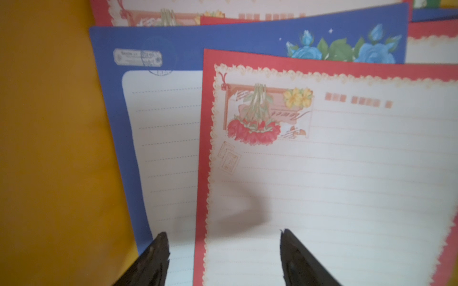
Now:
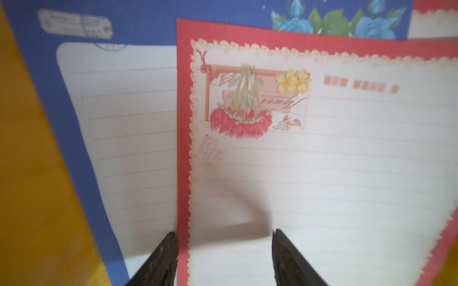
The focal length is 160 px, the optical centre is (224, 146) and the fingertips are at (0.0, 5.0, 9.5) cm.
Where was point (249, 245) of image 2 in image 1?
[259, 241]
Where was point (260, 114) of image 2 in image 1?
[270, 124]
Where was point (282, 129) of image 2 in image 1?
[290, 138]
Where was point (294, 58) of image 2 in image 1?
[298, 78]
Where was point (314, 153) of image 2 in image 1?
[318, 159]
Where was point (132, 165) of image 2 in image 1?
[168, 167]
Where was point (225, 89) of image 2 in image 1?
[240, 103]
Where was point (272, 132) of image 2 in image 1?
[281, 140]
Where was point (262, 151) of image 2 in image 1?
[272, 157]
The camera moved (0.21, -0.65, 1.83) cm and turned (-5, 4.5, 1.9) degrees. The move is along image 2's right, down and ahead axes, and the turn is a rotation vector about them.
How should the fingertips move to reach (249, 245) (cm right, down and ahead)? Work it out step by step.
Same point in image 1: (259, 241)
Lens distortion: small
With the camera's turn undone = (259, 241) rotated by (5, -4.5, -1.9) degrees = (247, 221)
Parallax in y = 221 - 245 = -24 px
Pixels from centre = 221 - 146 = 75 px
Depth = (focal length * move down - pixels from centre * move ahead) / parallax = (160 * (-0.65) - 75 * 1.83) / (-24) = (-104 - 137.25) / (-24) = -241.25 / (-24) = 10.1 cm
Right of the camera: about 1.5 cm
Down from the camera: about 5.9 cm
Offset = (right, down, depth) - fingertips = (1.5, 5.9, 10.1) - (0.0, 5.0, 9.5) = (1.5, 0.9, 0.6) cm
Between the fingers? yes
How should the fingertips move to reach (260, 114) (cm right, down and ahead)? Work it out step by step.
Same point in image 1: (270, 124)
Lens distortion: small
With the camera's turn undone = (270, 124) rotated by (5, -4.5, -1.9) degrees = (256, 109)
Parallax in y = 109 - 114 = -5 px, too small to triangulate
Depth by eye: about 8.1 cm
Right of the camera = (x - centre x) * depth / focal length = (260 - 224) * 8.1 / 160 = 1.8 cm
Down from the camera = (y - centre y) * depth / focal length = (114 - 146) * 8.1 / 160 = -1.6 cm
Offset = (right, down, depth) - fingertips = (1.8, -1.6, 8.1) - (0.0, 5.0, 9.5) = (1.8, -6.6, -1.4) cm
Between the fingers? no
